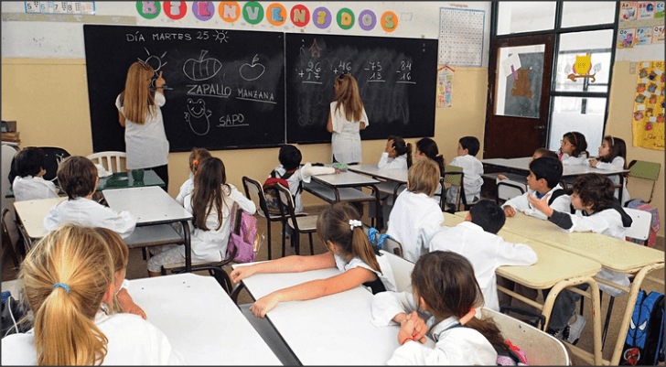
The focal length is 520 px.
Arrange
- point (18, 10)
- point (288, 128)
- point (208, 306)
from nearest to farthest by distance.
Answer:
point (208, 306) < point (18, 10) < point (288, 128)

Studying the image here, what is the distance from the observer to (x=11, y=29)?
171 inches

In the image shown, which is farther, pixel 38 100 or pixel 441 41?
pixel 441 41

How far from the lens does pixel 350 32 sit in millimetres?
5711

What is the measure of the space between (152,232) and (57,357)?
199cm

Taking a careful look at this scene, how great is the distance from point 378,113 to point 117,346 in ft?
16.4

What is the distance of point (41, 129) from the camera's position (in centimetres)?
463

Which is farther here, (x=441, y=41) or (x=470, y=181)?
(x=441, y=41)

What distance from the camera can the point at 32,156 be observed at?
11.2 feet

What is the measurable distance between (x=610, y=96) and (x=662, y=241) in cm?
150

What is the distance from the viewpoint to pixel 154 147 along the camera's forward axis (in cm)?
477

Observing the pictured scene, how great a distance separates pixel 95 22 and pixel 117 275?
3.84m

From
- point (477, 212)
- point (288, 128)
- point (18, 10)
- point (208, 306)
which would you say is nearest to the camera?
point (208, 306)

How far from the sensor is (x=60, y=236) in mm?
1261

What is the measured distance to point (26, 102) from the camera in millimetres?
4539

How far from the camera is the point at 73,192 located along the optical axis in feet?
8.73

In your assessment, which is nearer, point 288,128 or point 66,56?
point 66,56

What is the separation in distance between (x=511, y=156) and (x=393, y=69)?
187 centimetres

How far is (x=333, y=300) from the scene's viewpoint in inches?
70.4

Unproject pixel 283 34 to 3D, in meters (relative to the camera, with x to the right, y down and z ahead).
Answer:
(-0.52, -1.55, 5.37)

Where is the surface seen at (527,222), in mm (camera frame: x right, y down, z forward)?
(1094, 221, 2900)

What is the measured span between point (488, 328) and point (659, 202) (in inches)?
171

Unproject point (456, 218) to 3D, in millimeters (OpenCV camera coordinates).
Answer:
(713, 200, 2967)
